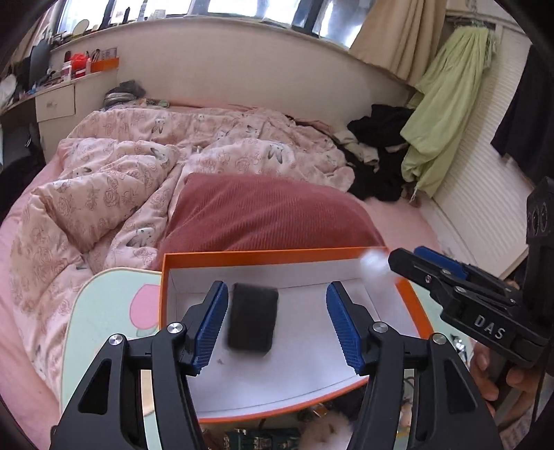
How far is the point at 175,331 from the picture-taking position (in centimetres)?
7.0

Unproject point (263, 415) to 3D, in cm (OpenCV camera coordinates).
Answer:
(-0.8, 11.2, 9.4)

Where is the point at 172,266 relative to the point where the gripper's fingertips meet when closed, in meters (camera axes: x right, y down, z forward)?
(-0.084, -0.007, 0.027)

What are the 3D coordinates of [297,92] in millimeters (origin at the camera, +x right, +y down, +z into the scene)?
(126, -803, 1037)

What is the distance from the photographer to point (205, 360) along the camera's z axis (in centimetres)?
7.1

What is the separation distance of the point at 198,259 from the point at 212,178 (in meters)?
0.215

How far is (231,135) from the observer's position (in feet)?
2.503

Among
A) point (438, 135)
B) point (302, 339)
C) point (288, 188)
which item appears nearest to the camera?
point (302, 339)

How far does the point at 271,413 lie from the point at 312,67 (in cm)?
133.7

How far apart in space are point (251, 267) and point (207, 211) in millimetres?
132

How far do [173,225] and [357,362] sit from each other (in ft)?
1.014

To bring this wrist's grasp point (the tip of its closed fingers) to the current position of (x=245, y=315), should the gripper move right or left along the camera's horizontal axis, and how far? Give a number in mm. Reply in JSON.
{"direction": "left", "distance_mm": 27}

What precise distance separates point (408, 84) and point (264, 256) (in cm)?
150.4

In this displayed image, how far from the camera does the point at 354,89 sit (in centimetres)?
100.8

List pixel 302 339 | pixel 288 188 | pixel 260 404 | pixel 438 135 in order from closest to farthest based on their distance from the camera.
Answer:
1. pixel 260 404
2. pixel 302 339
3. pixel 288 188
4. pixel 438 135

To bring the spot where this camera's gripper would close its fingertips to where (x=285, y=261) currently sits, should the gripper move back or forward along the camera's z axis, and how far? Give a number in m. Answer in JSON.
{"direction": "forward", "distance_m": 0.064}

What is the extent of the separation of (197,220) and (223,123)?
0.674 meters

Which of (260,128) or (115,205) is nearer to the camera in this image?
(115,205)

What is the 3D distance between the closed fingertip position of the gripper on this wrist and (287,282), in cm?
9.2

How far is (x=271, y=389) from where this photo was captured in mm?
154

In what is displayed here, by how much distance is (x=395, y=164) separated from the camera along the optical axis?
987mm

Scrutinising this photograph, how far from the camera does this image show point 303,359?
0.594 ft

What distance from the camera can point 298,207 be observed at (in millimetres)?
275

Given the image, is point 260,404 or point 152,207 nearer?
point 260,404

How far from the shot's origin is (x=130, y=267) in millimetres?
296

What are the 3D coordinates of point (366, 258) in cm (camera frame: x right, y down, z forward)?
(10.6, 3.1, 23.3)

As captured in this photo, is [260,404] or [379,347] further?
[260,404]
